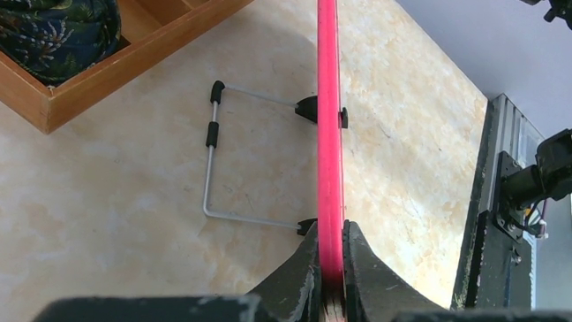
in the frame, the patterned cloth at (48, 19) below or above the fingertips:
above
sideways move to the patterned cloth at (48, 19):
20.3 centimetres left
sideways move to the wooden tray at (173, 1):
16.1 centimetres left
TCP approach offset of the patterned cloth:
17.9 centimetres
